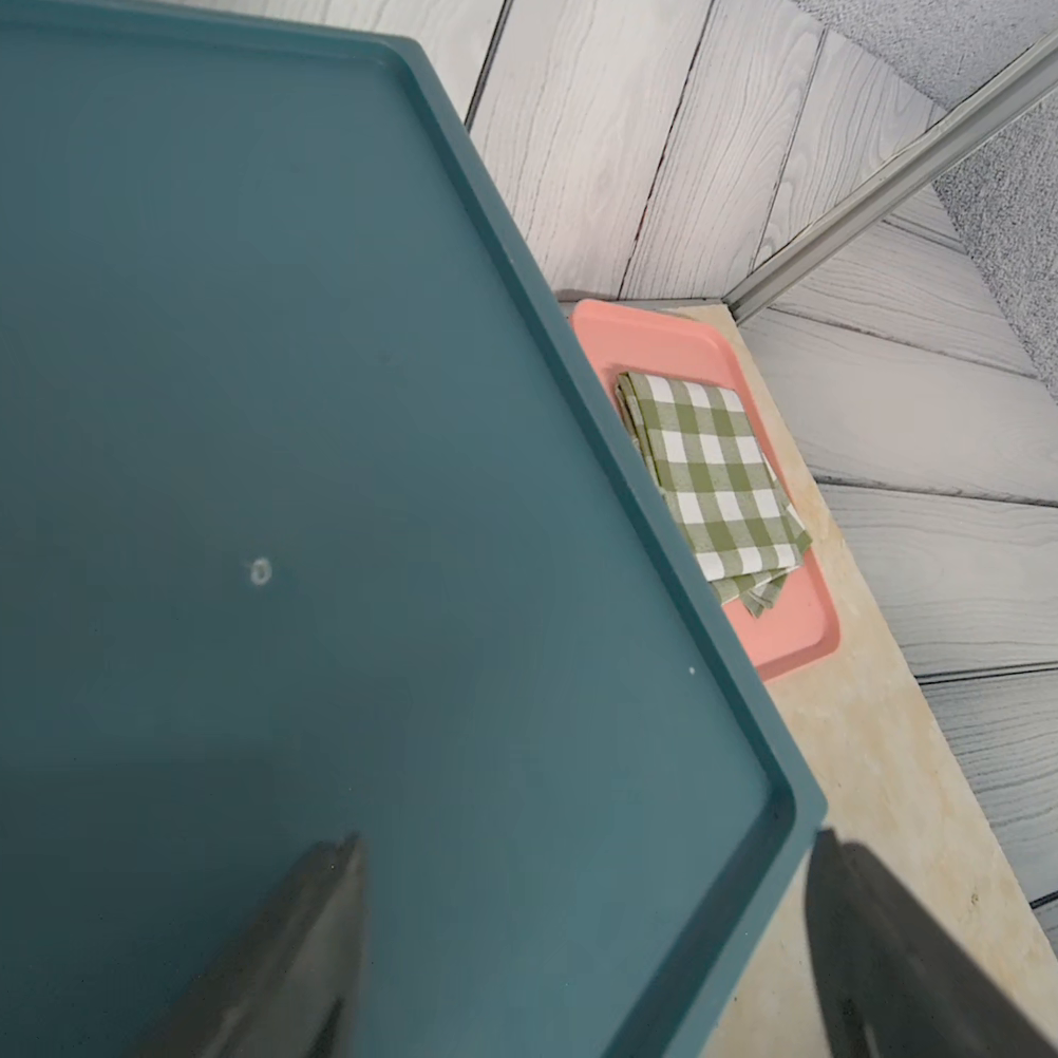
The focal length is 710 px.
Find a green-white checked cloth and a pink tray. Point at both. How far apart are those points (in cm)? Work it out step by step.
Green-white checked cloth: at (686, 421), depth: about 57.0 cm
Pink tray: at (630, 338), depth: about 58.5 cm
Difference across the image: about 7.8 cm
Depth difference = 58.5 - 57.0 = 1.5 cm
Straight-line distance = sqrt(difference across the image^2 + depth difference^2) = sqrt(7.8^2 + 1.5^2) = 7.9 cm
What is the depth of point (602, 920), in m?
0.131
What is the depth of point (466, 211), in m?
0.192
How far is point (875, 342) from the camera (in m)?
0.713
